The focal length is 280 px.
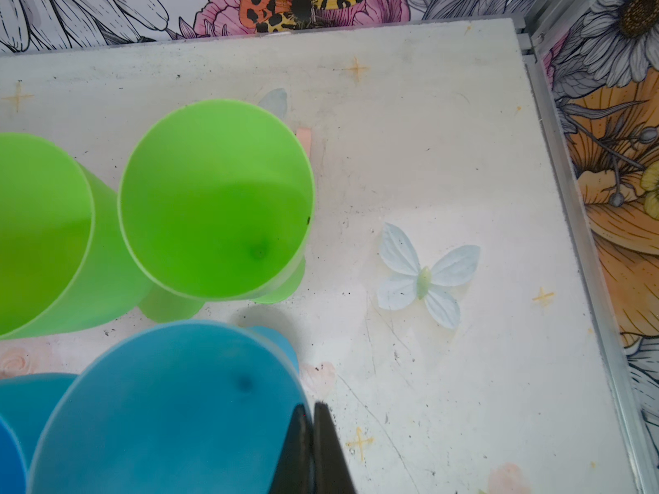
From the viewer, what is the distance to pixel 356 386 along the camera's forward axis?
26.0 cm

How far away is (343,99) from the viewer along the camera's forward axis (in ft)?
1.065

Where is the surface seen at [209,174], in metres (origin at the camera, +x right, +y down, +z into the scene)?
(-0.069, -0.038, 0.156)

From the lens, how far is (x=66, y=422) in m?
0.075

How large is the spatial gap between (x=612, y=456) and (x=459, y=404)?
0.151 meters

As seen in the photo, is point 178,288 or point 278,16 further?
point 278,16

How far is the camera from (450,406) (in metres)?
0.265

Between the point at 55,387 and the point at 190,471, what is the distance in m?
0.077

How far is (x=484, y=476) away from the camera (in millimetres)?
255

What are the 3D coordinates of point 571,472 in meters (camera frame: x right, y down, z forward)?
(0.225, 0.197, 0.264)

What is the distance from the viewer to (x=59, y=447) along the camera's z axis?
2.90 inches

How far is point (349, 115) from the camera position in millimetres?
321

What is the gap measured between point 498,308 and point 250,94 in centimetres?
34.1

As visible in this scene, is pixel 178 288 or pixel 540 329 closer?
pixel 178 288

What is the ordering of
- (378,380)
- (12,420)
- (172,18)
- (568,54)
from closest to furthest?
(12,420) < (378,380) < (172,18) < (568,54)

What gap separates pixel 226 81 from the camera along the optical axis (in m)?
0.316

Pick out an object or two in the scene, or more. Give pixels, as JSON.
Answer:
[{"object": "blue glass", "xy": [162, 406]}]

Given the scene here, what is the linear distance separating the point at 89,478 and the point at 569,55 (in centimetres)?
57.2
